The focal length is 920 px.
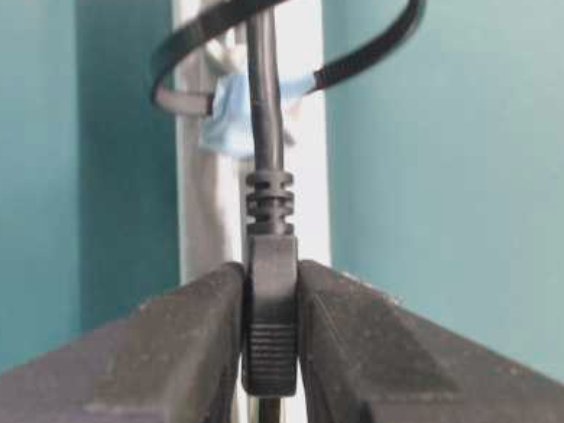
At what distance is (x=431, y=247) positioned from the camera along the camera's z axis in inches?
8.31

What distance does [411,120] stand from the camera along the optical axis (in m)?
0.213

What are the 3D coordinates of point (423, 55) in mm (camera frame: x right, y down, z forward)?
(32, -36, 215)

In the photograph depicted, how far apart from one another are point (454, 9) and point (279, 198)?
84 millimetres

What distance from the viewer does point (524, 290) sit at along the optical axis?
0.213 metres

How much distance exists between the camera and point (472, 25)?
21.7 centimetres

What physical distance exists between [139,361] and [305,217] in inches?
3.72

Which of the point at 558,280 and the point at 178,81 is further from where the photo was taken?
the point at 558,280

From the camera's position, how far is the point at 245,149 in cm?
17.3

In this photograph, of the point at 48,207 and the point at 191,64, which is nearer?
the point at 191,64

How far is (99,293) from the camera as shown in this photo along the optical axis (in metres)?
0.199

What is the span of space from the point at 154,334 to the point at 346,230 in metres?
0.109

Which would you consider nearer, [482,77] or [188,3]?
[188,3]

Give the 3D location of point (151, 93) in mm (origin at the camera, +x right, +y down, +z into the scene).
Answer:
(-21, -19, 147)

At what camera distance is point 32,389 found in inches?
3.29

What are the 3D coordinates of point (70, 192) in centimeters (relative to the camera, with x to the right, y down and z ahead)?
(-4.6, -0.4, 20.0)

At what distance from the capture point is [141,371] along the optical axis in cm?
9.0

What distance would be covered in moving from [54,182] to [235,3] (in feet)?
0.248

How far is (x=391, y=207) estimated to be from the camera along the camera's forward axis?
0.211 metres

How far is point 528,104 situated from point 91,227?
0.104m
